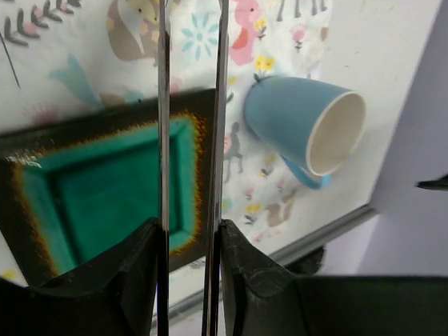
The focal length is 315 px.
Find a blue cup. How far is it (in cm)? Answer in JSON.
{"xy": [303, 123], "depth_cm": 27.4}
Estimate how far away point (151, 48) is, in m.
0.258
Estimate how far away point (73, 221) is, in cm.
28.8
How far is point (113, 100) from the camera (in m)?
0.260
